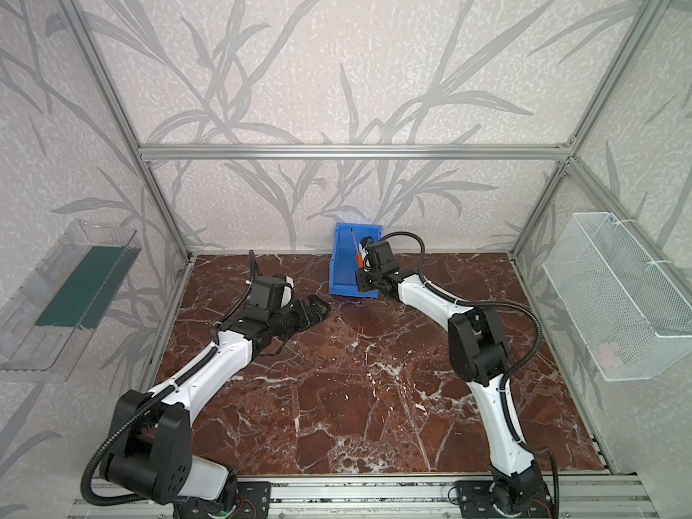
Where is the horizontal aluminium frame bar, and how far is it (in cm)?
(145, 152), 95.5 cm
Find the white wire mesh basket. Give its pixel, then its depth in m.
(644, 333), 0.623 m
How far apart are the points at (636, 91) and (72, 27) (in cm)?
123.4
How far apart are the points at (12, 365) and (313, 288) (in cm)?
73.6
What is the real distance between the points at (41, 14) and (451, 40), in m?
0.838
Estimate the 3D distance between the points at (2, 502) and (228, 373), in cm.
46.2
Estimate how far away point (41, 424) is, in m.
0.676
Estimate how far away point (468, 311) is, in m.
0.644
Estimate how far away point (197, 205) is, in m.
1.117
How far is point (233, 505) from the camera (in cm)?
68.1
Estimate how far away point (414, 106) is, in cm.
89.5
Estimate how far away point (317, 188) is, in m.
1.082
